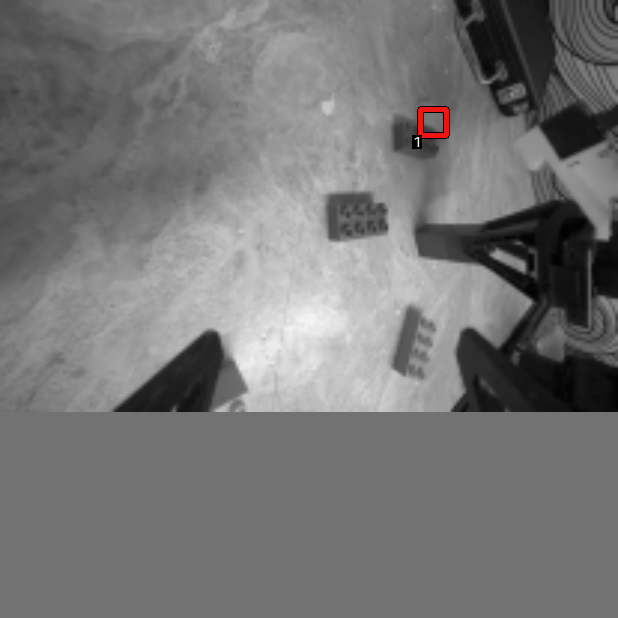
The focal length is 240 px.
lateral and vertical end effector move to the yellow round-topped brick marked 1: Right 12.5 centimeters and up 3.1 centimeters
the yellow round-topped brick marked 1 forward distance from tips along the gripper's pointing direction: 27.0 centimeters
